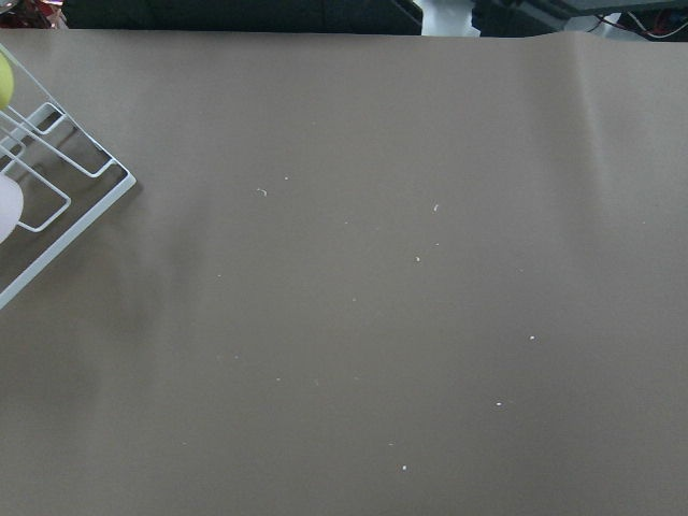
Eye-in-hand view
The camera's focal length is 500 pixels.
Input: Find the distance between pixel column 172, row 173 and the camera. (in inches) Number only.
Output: 19
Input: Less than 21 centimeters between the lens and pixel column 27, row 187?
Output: no
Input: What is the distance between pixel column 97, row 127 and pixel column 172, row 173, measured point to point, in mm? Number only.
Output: 101
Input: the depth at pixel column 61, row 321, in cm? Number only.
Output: 45
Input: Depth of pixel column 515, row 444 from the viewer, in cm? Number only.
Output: 41
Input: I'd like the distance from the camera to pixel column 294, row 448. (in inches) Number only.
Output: 16
